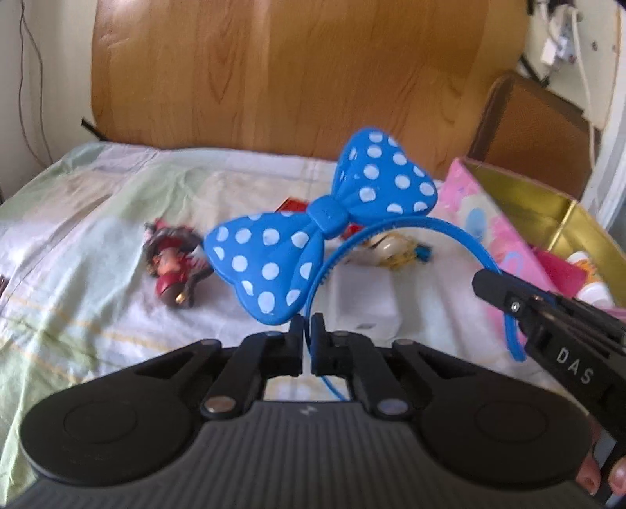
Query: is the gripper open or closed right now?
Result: The gripper looks closed, or nearly so, on the thin band of the headband.
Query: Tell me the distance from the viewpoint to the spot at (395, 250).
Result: approx. 25.4 cm
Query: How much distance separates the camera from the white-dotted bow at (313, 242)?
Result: approx. 16.0 cm
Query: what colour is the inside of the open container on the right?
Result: The inside of the container is gold.
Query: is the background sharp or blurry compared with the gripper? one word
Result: Blurry
